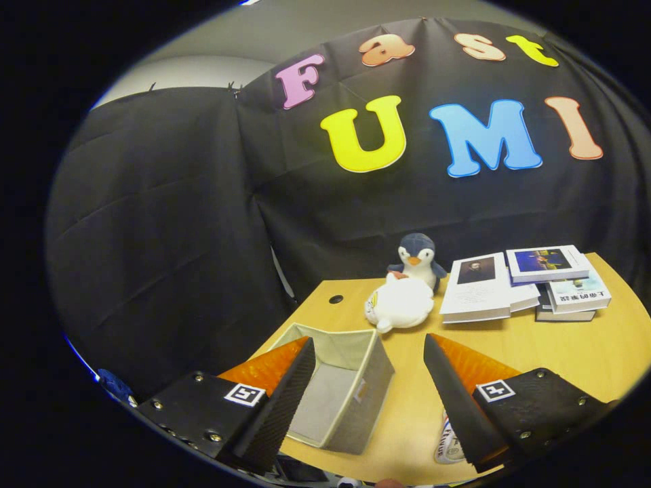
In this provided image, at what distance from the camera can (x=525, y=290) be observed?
357mm

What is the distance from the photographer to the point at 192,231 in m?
0.803

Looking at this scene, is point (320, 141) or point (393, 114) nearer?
point (393, 114)

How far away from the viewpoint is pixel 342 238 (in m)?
0.930

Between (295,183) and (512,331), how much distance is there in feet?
3.171

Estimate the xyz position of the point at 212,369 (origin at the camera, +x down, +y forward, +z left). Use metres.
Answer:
(0.615, 0.744, 0.543)

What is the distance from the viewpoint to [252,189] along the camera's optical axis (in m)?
1.048

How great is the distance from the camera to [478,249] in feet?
2.167

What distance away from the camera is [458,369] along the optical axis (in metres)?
0.080

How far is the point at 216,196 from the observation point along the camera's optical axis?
88.9 centimetres

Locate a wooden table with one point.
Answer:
(579, 352)

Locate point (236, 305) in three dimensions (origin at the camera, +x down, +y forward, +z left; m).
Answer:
(0.308, 0.926, 0.418)

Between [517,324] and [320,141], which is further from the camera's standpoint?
[320,141]

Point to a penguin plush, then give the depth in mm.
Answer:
[418,257], 549 mm

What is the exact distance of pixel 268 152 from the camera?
3.063 ft

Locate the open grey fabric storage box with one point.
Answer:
(352, 390)

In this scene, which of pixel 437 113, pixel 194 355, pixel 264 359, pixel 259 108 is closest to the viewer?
pixel 264 359

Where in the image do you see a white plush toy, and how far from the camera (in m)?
[399,303], 0.491 m

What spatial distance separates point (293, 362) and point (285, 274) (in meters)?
1.088

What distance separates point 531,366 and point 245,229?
3.786 feet

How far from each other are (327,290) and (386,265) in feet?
0.880
